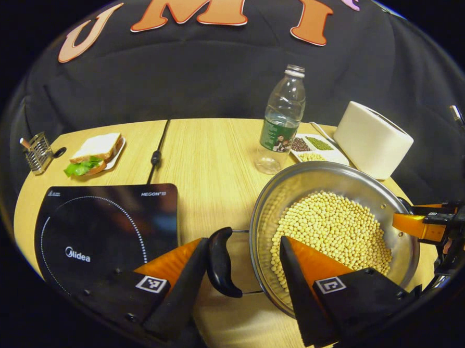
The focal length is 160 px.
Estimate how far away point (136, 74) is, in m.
0.33
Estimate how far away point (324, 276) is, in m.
0.07
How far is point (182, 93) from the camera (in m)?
0.43
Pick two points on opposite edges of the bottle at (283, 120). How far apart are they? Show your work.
Actual size ≈ 5.9 cm
Endpoints: (264, 115), (299, 124)
Size in pixels = √((299 - 264)² + (124 - 115)²) = 36 px
